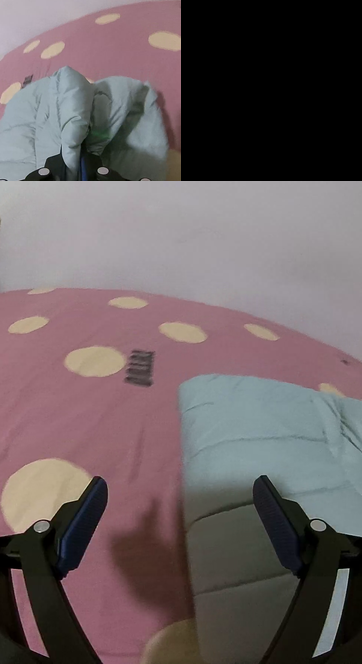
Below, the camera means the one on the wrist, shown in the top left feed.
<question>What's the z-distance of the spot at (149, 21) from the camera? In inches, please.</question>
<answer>17.7 inches</answer>
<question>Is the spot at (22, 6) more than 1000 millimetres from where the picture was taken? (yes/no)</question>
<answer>No</answer>
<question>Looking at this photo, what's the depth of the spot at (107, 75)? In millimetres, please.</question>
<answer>337 millimetres</answer>
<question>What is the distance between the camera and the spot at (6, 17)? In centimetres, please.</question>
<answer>58.0 centimetres</answer>
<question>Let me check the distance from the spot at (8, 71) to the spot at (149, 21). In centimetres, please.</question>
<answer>67.2 centimetres</answer>
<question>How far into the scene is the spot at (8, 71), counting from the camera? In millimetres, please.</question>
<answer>610 millimetres</answer>
